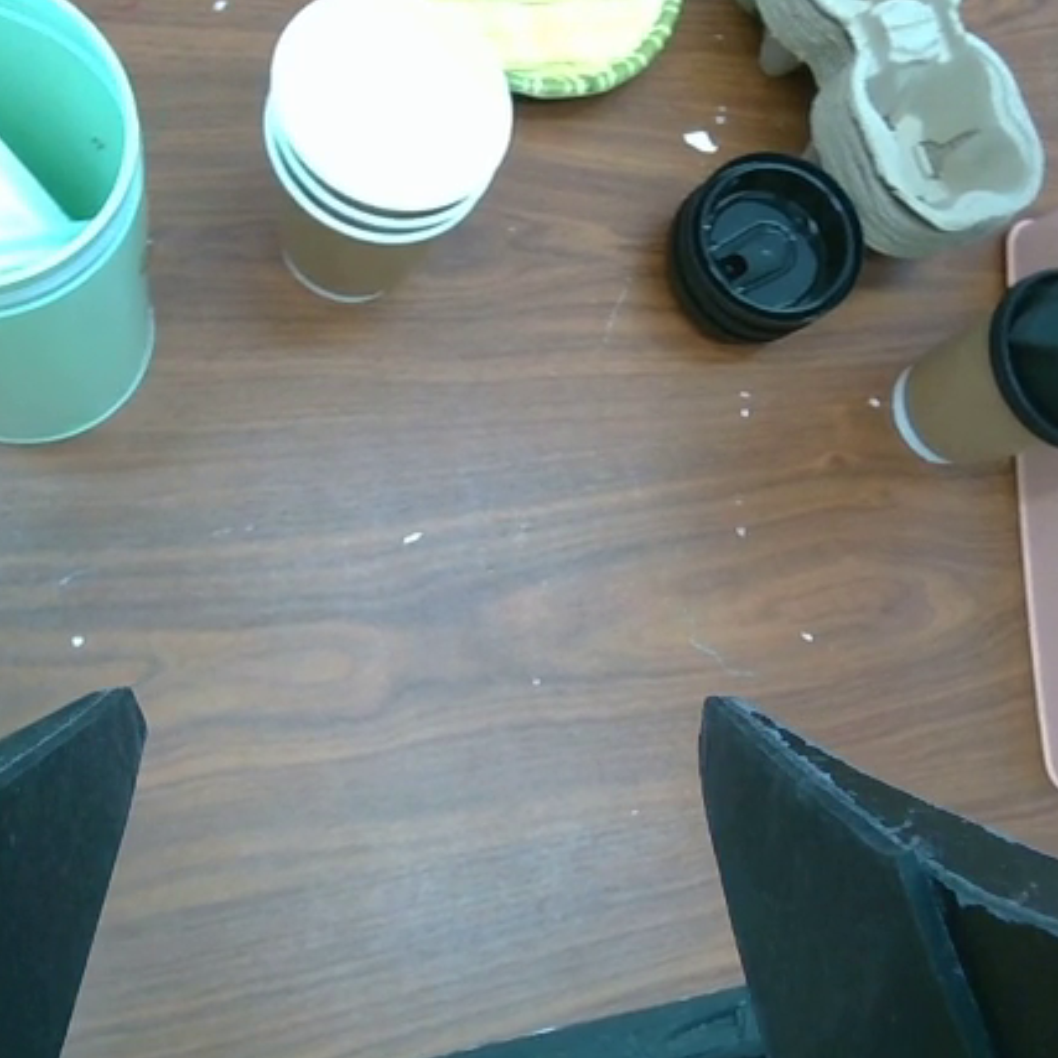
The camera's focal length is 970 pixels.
(1) Measure the straight-line distance from the black lid at pixel (769, 249) to the cup at pixel (390, 107). (Unit: centimetres) Just the number.
Solution: 22.9
(2) Tell me if the black lid at pixel (769, 249) is wider than 15 cm.
Solution: No.
(3) camera to the black lid at pixel (769, 249) distance pls
(Unit: centimetres) Just the number.
Solution: 48.9
